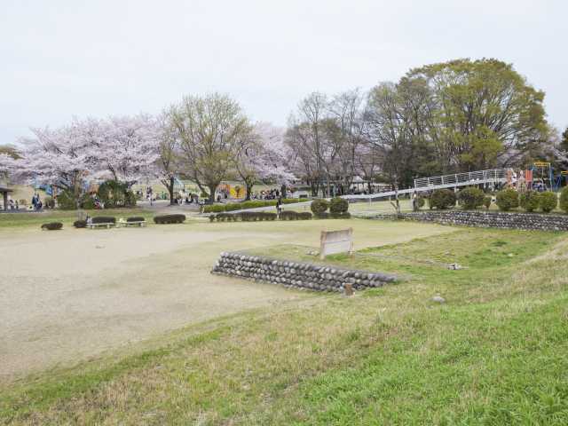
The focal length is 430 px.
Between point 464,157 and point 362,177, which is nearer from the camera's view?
point 464,157

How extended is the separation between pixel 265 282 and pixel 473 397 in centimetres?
908

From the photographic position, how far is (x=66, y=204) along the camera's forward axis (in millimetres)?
35062

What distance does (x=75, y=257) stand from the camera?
16016 millimetres

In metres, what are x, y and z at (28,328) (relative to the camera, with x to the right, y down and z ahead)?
(-4.87, 2.21, 8.16)

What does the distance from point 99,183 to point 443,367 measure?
4125 cm

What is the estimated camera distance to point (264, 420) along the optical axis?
12.3 feet

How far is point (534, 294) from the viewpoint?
630 cm

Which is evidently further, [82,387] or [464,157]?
[464,157]

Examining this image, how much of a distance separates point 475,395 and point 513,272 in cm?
683

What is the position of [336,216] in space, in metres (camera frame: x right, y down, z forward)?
(3.71, 0.28, 29.98)

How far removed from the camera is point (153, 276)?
1252cm

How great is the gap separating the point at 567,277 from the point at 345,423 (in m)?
5.66

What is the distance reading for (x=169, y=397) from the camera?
4707 millimetres

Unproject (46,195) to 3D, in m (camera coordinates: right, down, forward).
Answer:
(-30.43, -2.22, 54.78)

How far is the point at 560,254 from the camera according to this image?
1045cm

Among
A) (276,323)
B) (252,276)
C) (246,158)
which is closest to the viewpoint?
(276,323)

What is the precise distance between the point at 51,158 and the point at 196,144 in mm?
12256

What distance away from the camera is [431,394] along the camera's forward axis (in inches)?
135

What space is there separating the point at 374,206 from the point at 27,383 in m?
33.3

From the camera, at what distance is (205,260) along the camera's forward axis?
588 inches

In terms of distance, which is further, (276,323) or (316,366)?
(276,323)

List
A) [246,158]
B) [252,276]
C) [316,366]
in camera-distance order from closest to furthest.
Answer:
[316,366] < [252,276] < [246,158]
